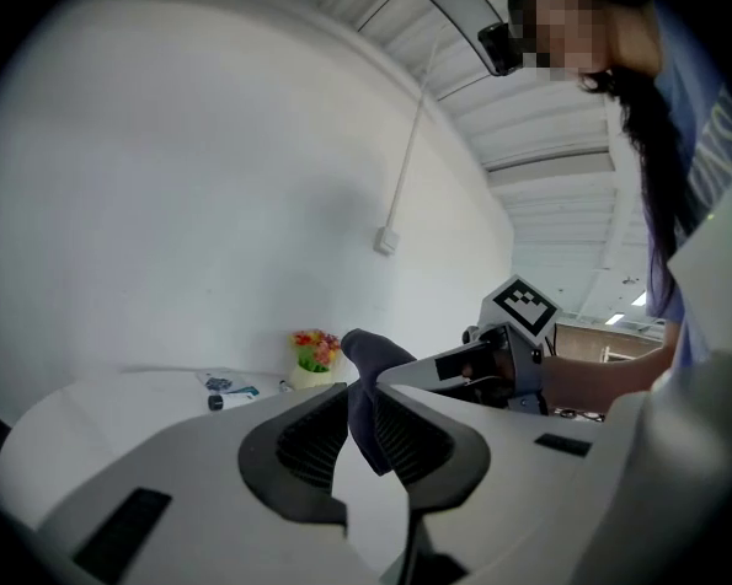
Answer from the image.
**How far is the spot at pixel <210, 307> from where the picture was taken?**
It's about 42.1 centimeters away.

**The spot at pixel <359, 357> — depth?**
That's 20.8 centimeters.

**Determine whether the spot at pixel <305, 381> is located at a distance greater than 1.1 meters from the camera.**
no

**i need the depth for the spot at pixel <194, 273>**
Roughly 38.9 centimeters.

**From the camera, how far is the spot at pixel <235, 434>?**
4.9 centimeters from the camera.

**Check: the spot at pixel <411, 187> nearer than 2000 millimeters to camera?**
yes

